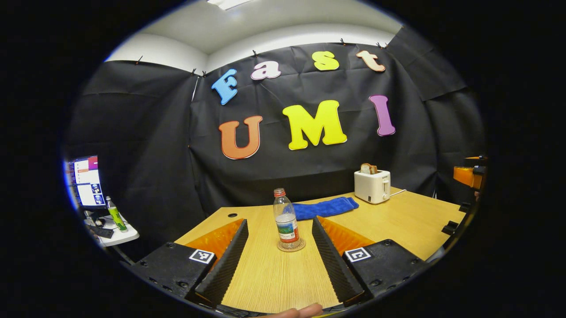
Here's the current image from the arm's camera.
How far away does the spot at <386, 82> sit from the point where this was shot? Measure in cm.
63.6 centimeters
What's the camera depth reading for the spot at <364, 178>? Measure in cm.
58.7 centimeters
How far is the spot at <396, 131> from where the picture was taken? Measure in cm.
64.7 centimeters
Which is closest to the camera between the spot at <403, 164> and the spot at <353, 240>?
the spot at <353, 240>
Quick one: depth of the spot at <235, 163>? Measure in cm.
78.5 centimeters
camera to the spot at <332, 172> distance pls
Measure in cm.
72.5 centimeters
